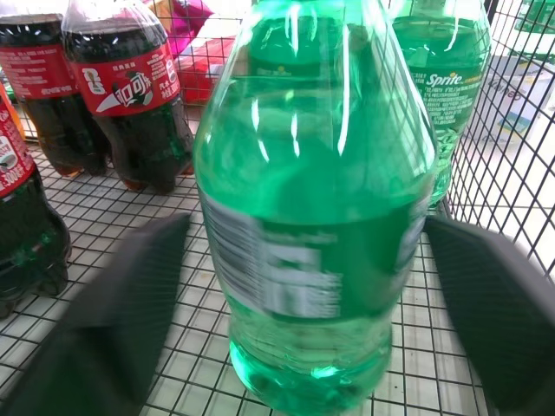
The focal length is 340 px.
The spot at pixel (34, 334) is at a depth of 17.6 centimetres.
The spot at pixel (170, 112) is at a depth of 24.5 centimetres.
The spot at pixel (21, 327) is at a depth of 17.9 centimetres.
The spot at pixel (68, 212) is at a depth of 26.3 centimetres.
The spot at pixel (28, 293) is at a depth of 18.4 centimetres.
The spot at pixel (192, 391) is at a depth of 14.9 centimetres.
